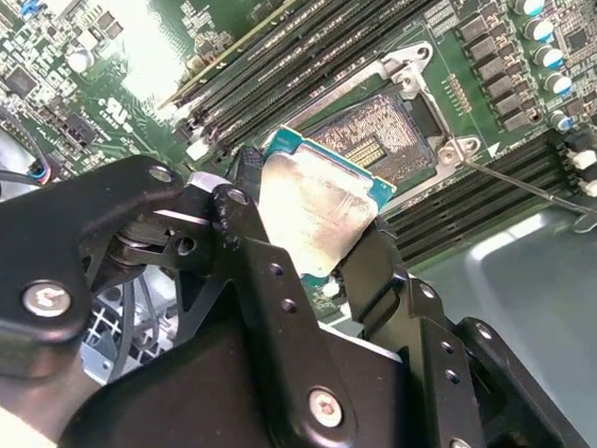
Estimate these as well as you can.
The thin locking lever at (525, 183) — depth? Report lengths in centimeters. Looks like 23.0 cm.
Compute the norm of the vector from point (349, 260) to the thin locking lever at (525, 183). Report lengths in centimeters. My estimate is 13.4 cm.
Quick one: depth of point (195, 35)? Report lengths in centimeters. Depth: 18.7 cm.
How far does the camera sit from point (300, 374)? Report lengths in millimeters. Close to 64 mm.
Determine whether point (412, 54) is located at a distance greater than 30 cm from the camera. No
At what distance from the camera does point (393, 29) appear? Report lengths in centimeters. I'd estimate 18.3 cm.
